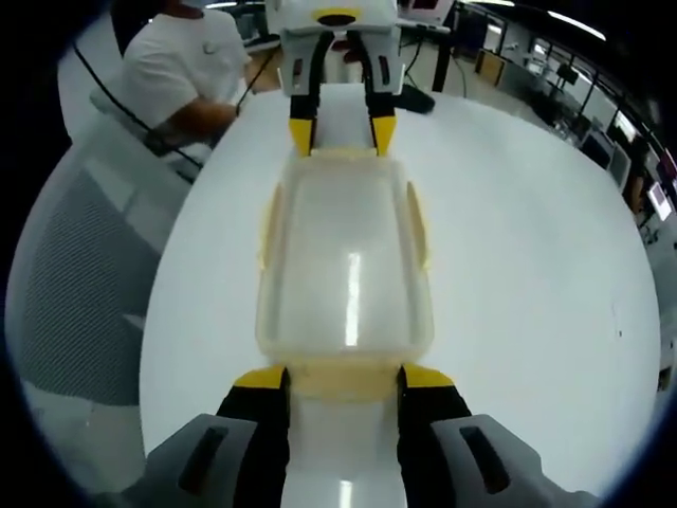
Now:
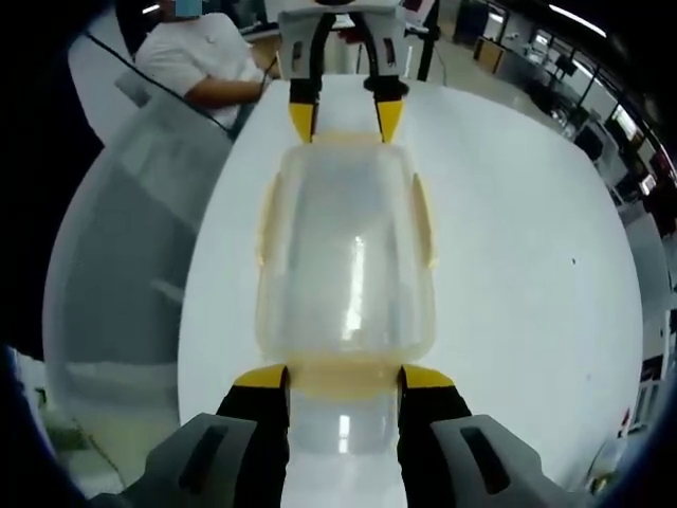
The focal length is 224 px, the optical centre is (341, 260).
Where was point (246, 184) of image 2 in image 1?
[196, 265]
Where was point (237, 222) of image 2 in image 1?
[183, 334]
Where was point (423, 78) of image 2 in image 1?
[439, 89]
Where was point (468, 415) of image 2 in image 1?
on the gripper
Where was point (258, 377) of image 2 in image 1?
on the gripper
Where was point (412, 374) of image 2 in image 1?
on the gripper
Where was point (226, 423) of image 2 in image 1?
on the gripper
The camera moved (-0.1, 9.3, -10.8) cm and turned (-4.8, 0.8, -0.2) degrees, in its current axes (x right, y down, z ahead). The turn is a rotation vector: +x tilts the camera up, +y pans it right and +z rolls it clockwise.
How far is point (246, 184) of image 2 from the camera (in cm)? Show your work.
Match in image 1: (196, 265)
Lens distortion: too large to triangulate
Estimated depth ≈ 27.3 cm
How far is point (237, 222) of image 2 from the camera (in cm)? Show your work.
Match in image 1: (183, 334)
Lens distortion: too large to triangulate
Estimated depth ≈ 25.0 cm
